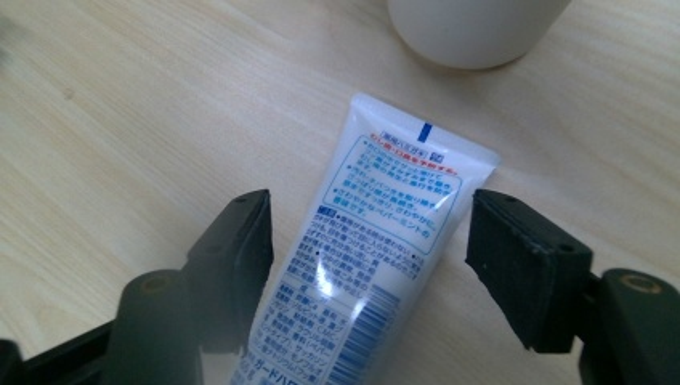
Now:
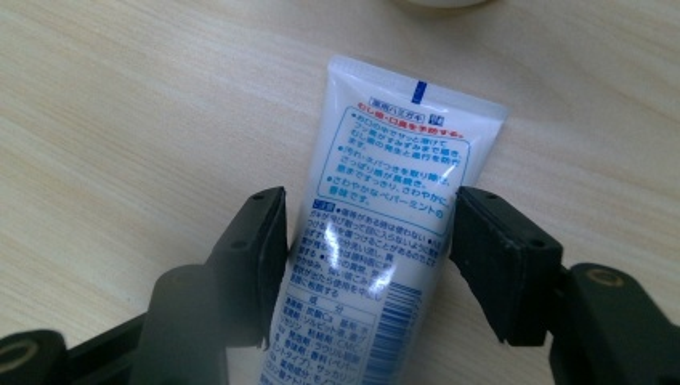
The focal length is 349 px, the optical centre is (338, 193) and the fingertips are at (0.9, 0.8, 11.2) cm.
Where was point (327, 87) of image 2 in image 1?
[348, 117]
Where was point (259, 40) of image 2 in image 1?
[297, 73]
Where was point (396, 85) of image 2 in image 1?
[406, 124]
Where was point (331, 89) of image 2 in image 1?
[350, 119]
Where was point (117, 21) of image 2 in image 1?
[186, 42]
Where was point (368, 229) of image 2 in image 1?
[360, 236]
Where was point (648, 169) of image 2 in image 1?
[623, 229]
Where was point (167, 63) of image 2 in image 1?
[219, 80]
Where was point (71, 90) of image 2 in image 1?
[135, 90]
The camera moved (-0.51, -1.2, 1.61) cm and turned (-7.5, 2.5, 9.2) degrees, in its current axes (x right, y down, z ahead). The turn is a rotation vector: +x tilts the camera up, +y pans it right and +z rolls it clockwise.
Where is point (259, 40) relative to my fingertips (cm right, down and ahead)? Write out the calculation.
Match in image 1: (297, 73)
Lens distortion: small
With the camera's turn undone = (297, 73) rotated by (7.5, -2.5, -9.2) degrees = (255, 28)
Parallax in y = 28 − 40 = -12 px
Pixels from centre = 28 − 193 = -165 px
Depth = (focal length × move down − pixels from centre × move ahead) ÷ parallax = (349 × (-1.2) − (-165) × 1.61) ÷ (-12) = (-418.8 − (-265.65)) ÷ (-12) = -153.15 ÷ (-12) = 12.8 cm
Right of the camera = (x − centre x) × depth ÷ focal length = (259 − 338) × 12.8 ÷ 349 = -2.9 cm
Down from the camera = (y − centre y) × depth ÷ focal length = (40 − 193) × 12.8 ÷ 349 = -5.6 cm
Offset = (right, down, depth) − fingertips = (-2.9, -5.6, 12.8) − (0.9, 0.8, 11.2) = (-3.8, -6.4, 1.6) cm
Between the fingers? no
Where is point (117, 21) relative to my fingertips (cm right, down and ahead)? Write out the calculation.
Match in image 1: (186, 42)
Lens distortion: small
With the camera's turn undone = (186, 42) rotated by (7.5, -2.5, -9.2) degrees = (129, 11)
Parallax in x = 129 − 117 = 12 px
Pixels from centre = 129 − 338 = -209 px
Depth = (focal length × move right − pixels from centre × move ahead) ÷ parallax = (349 × (-0.51) − (-209) × 1.61) ÷ 12 = (-177.99 − (-336.49)) ÷ 12 = 158.5 ÷ 12 = 13.2 cm
Right of the camera = (x − centre x) × depth ÷ focal length = (117 − 338) × 13.2 ÷ 349 = -8.4 cm
Down from the camera = (y − centre y) × depth ÷ focal length = (21 − 193) × 13.2 ÷ 349 = -6.5 cm
Offset = (right, down, depth) − fingertips = (-8.4, -6.5, 13.2) − (0.9, 0.8, 11.2) = (-9.3, -7.3, 2.0) cm
Between the fingers? no
